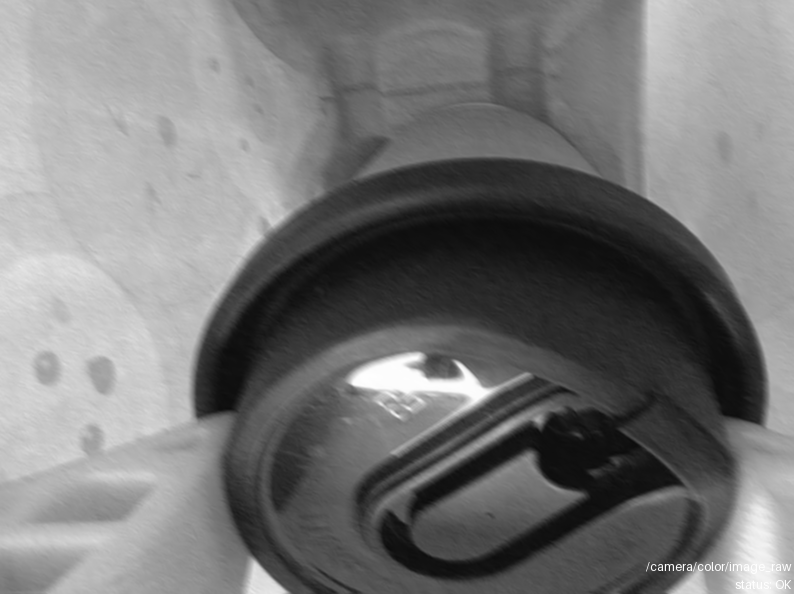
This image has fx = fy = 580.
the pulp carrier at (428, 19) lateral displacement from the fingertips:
Left 1.3 cm
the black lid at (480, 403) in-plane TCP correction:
Right 0.0 cm, then up 2.4 cm
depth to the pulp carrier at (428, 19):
15.7 cm
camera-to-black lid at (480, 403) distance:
6.9 cm
